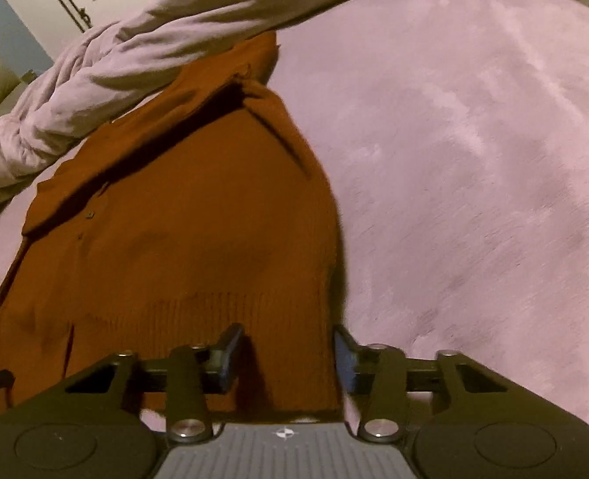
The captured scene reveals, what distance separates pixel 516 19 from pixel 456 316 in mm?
363

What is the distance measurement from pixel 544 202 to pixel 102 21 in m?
2.624

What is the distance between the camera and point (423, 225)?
0.510 ft

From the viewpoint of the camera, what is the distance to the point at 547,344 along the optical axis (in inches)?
4.02

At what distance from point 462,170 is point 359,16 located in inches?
12.92

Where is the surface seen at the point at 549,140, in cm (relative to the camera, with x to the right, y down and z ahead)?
(15.0, -6.0, 14.2)

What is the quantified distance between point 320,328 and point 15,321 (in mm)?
360

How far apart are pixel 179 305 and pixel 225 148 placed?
0.134 m

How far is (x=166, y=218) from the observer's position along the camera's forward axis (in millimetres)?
217

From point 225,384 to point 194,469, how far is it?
0.148 ft

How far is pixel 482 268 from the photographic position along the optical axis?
13.2 cm

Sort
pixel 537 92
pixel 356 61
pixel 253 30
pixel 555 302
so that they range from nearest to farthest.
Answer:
pixel 555 302 → pixel 537 92 → pixel 356 61 → pixel 253 30

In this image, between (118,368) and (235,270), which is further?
(235,270)

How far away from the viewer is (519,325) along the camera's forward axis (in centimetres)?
11.3

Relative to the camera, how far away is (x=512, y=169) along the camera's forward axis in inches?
5.78

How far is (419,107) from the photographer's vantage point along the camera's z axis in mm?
203

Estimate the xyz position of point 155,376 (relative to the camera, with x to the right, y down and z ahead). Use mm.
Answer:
(-40, 39, 81)

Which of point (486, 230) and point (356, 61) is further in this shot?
point (356, 61)

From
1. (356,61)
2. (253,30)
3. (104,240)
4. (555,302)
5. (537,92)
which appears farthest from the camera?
(253,30)

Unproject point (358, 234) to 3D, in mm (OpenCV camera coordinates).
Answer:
(34, -3, 169)

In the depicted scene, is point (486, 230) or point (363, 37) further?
point (363, 37)

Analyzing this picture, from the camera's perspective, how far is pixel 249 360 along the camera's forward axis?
0.420 ft

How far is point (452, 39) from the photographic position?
25.4 cm
